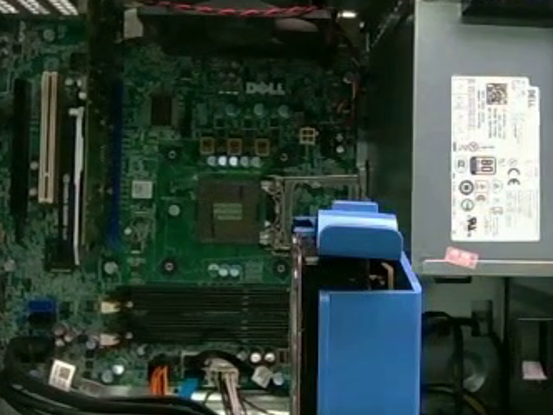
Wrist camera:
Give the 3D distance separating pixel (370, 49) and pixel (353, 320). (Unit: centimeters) The distance is about 34.4 cm.
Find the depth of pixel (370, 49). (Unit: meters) 0.437 m or so.
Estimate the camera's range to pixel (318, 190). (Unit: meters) About 0.443 m.
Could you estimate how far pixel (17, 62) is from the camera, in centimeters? I'd say 44.3 cm.
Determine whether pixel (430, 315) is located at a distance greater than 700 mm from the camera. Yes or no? No.
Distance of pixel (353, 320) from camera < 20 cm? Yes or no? Yes.
